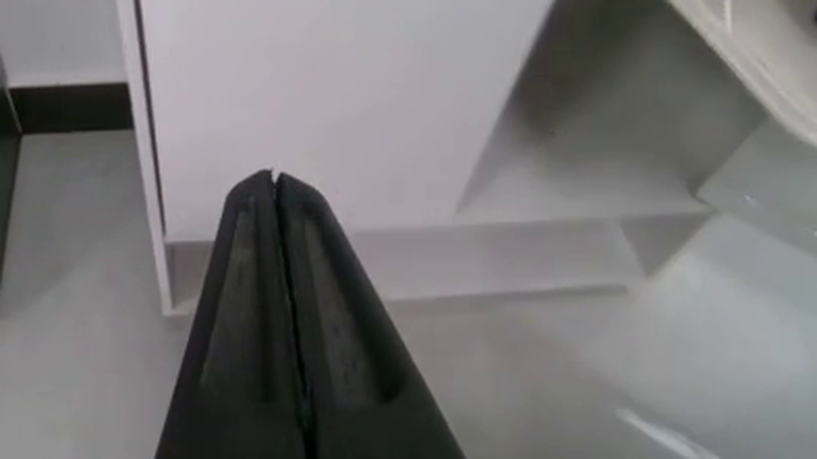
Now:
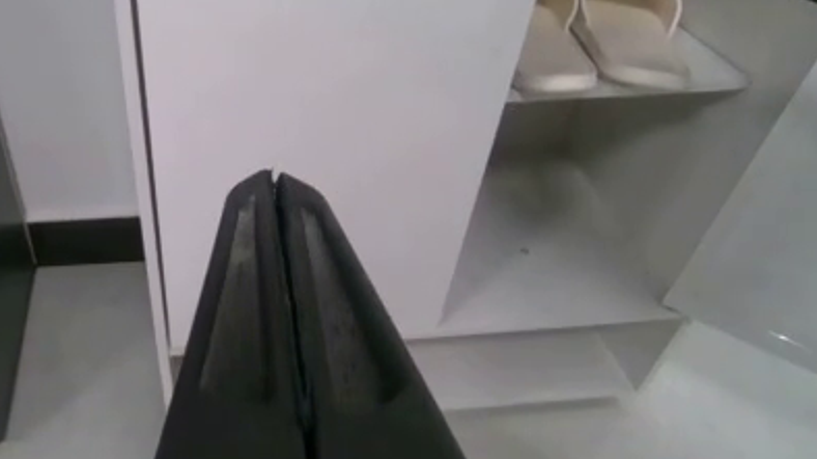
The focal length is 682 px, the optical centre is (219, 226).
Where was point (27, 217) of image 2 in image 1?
[9, 82]
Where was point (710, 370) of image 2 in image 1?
[724, 258]
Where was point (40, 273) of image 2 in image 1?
[26, 141]
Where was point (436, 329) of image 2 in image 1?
[451, 219]
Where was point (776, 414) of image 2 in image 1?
[785, 304]
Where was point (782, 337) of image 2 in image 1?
out of view
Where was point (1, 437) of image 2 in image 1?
out of view
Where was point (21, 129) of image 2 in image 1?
out of view
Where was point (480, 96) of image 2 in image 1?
out of view
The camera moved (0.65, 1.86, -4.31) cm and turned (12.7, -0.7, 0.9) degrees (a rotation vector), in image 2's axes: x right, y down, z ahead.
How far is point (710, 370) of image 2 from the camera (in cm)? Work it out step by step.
In image 1: (724, 258)
Lens distortion: small
With the camera's turn undone = (724, 258) rotated by (-12.7, 0.7, -0.9) degrees = (757, 406)
Parallax in x = 757 − 710 = 47 px
Pixels from centre = 757 − 219 = 538 px
Depth = (focal length × move right − pixels from centre × move ahead) / parallax = (682 × 0.65 − 538 × (-4.31)) / 47 = (443.3 − (-2318.78)) / 47 = 2762.08 / 47 = 58.8 cm
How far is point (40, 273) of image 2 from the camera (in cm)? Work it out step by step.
In image 1: (26, 141)
Lens distortion: small
With the camera's turn undone = (26, 141) rotated by (-12.7, 0.7, -0.9) degrees = (35, 296)
Parallax in y = 296 − 273 = 23 px
Pixels from centre = 296 − 226 = 70 px
Depth = (focal length × move down − pixels from centre × move ahead) / parallax = (682 × 1.86 − 70 × (-4.31)) / 23 = (1268.52 − (-301.7)) / 23 = 1570.22 / 23 = 68.3 cm
